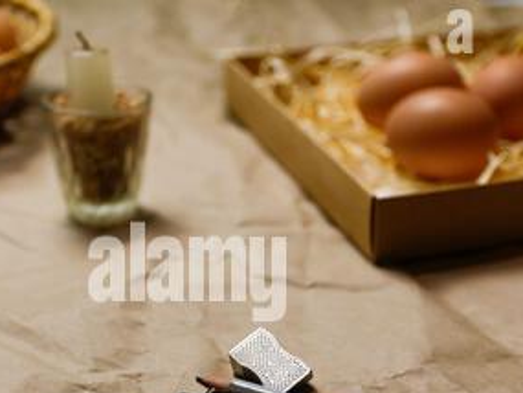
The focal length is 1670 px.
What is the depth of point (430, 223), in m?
0.72
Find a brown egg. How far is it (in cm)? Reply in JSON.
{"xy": [443, 133], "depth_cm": 74.7}
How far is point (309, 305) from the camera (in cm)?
69.7
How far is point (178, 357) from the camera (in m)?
0.66
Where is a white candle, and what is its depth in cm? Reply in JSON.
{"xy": [90, 79], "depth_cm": 75.2}
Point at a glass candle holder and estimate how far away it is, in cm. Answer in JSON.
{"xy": [101, 157], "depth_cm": 75.4}
